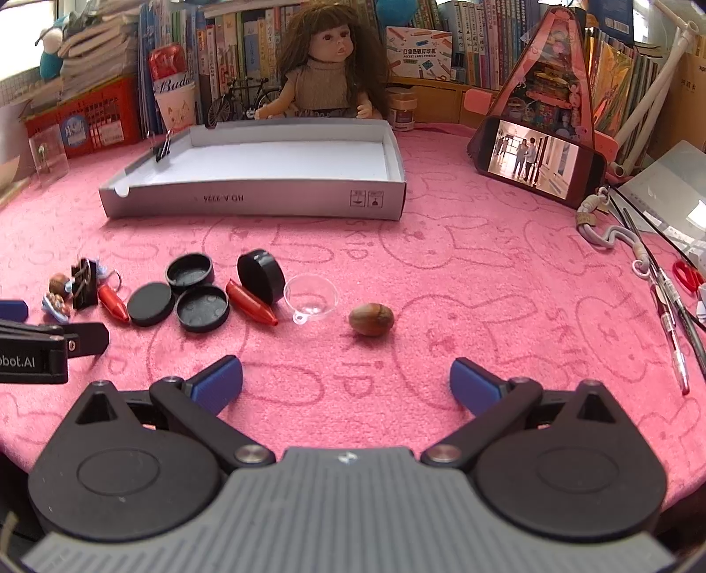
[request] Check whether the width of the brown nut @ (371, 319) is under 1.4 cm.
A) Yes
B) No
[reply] B)
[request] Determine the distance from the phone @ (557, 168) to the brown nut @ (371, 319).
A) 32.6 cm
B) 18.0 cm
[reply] A)
